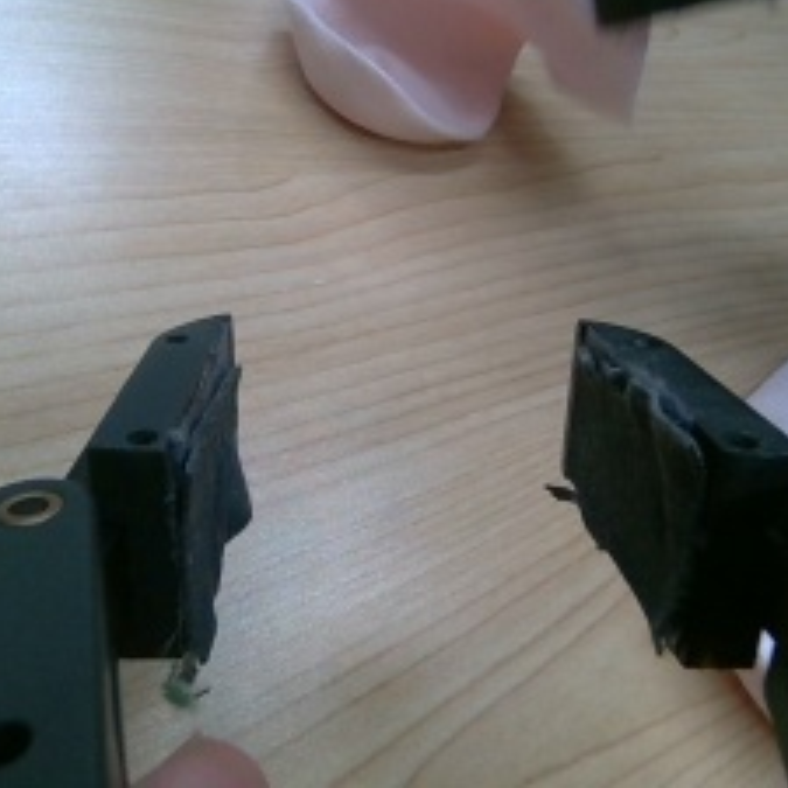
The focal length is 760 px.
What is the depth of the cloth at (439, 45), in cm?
19.7
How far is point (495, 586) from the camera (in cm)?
13.3
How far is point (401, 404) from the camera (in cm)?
15.4
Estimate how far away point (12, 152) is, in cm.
16.3
